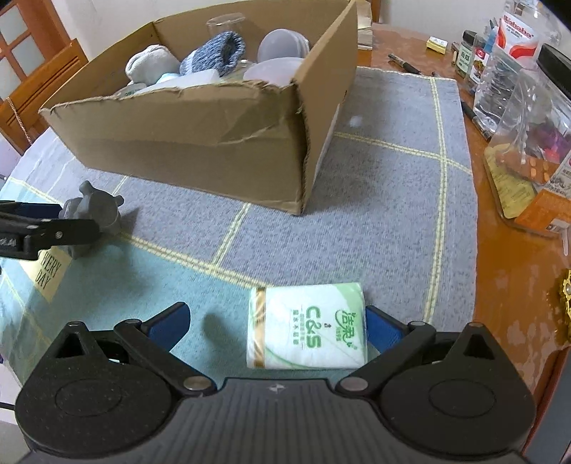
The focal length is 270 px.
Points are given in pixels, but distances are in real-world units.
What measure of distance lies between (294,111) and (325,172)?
98 millimetres

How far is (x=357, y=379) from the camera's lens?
57 millimetres

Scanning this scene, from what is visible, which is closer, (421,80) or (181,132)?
(181,132)

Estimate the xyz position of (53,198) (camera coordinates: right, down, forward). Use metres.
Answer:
(-0.293, -0.059, 0.246)

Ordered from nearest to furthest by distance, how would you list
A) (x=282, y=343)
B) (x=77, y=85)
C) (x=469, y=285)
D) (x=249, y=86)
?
(x=249, y=86), (x=282, y=343), (x=469, y=285), (x=77, y=85)

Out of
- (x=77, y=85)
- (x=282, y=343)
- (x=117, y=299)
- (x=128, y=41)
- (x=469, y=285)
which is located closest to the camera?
(x=282, y=343)

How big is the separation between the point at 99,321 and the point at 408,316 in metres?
0.22

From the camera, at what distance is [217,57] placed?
201 mm

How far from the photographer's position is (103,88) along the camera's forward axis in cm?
23.4

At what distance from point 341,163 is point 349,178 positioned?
0.056 feet

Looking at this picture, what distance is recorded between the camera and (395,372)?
0.06 metres

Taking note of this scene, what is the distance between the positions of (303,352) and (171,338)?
61mm

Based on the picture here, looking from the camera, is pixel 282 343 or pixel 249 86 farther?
pixel 282 343

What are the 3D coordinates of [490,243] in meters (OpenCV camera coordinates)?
(0.164, 0.000, 0.157)

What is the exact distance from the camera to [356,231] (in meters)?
0.17

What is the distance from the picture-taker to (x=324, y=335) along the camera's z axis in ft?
0.39

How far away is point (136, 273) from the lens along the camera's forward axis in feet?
0.59

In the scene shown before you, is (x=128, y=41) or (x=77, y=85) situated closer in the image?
(x=77, y=85)

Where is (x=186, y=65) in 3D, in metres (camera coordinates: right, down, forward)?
(-0.100, -0.193, 0.226)

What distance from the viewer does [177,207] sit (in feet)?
0.67

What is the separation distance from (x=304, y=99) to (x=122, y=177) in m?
0.22

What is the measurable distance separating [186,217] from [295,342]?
131 millimetres

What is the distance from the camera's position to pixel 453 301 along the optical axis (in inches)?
5.57
